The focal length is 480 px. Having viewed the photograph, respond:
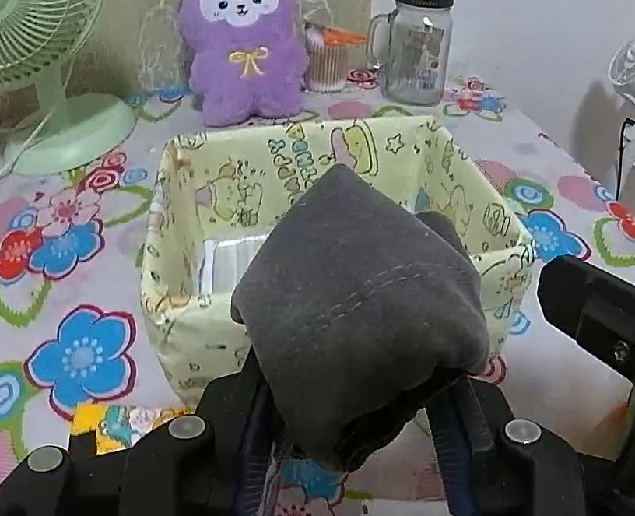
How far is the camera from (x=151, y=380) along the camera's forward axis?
28.5 centimetres

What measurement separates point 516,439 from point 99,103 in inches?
23.57

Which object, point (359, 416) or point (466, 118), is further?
point (466, 118)

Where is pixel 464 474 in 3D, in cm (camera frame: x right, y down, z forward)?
(2.4, 3.7, 7.1)

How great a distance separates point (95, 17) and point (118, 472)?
0.436 metres

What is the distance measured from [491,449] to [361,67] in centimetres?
65.6

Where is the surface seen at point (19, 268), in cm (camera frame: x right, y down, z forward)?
(-25.5, 1.5, 35.3)

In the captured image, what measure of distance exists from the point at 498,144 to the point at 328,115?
19.8 centimetres

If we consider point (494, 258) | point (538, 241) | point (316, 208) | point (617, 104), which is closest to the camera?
point (316, 208)

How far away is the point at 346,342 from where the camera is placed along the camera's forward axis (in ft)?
0.280

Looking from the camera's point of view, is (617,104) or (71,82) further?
(617,104)

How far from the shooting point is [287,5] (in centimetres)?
50.3

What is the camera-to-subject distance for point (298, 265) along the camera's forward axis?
102 millimetres

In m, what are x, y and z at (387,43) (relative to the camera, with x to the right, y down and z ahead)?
(0.084, -0.259, 0.535)

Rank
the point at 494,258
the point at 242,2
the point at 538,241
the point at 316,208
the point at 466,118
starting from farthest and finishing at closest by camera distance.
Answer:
the point at 466,118
the point at 242,2
the point at 538,241
the point at 494,258
the point at 316,208

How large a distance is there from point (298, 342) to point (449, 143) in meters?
0.252

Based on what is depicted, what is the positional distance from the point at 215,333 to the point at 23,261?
0.261 metres

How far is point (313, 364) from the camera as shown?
87mm

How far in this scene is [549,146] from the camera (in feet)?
1.624

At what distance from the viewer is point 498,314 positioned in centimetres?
25.3

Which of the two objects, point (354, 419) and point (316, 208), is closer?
point (354, 419)

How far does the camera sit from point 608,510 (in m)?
0.055

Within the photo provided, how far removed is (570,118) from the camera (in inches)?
31.53
